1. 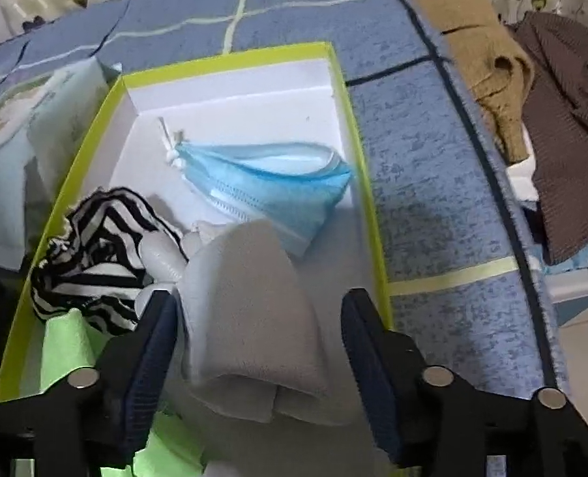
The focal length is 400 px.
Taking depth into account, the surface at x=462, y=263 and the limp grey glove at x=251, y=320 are 102 mm apart.
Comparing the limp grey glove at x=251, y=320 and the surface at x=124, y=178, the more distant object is the surface at x=124, y=178.
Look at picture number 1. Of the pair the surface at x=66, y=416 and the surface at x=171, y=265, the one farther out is the surface at x=171, y=265.
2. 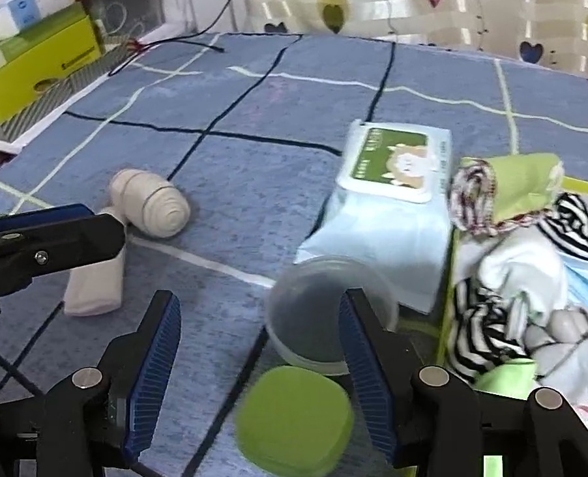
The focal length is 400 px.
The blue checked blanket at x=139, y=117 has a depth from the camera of 476 mm.
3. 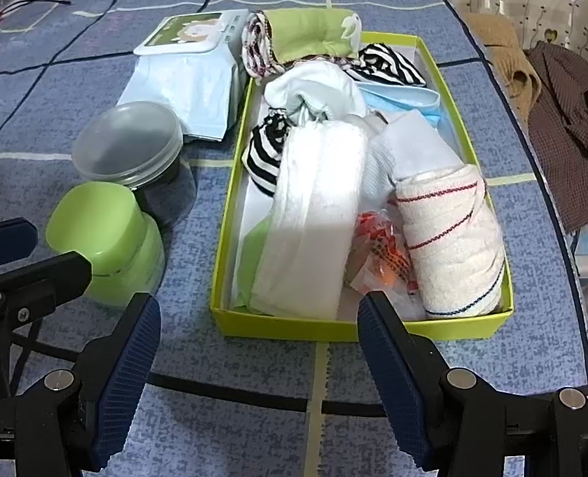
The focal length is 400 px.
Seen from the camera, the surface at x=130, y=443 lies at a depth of 172 mm.
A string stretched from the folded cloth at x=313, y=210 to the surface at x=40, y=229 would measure 200 mm.
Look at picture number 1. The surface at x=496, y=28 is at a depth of 403 mm.
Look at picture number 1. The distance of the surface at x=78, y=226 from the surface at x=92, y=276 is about 29 mm.
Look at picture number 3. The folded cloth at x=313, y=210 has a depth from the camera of 201 mm.
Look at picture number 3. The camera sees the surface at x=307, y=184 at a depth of 202 mm.
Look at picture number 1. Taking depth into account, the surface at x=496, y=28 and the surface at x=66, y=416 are 536 mm apart.
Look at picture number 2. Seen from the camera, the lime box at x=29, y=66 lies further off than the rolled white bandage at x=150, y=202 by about 230 mm.
